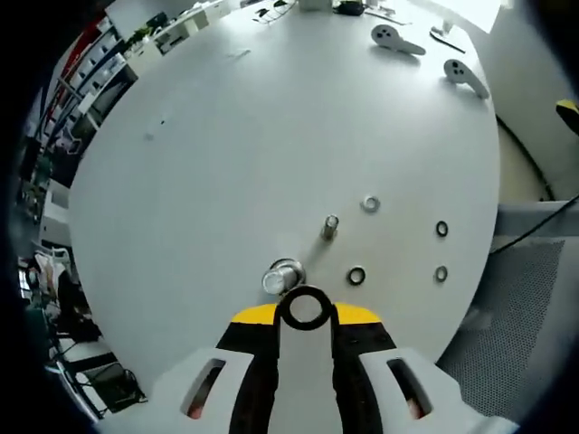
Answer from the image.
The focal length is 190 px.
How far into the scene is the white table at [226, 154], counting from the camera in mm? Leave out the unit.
233
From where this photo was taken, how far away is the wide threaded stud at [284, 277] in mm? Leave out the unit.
136
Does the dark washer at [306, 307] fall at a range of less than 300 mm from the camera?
yes
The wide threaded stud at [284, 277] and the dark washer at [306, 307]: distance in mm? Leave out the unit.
70
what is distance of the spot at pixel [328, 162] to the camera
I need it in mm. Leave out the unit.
216
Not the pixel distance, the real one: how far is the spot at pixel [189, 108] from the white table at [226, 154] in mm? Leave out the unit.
174
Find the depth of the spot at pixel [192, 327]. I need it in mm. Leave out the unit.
186
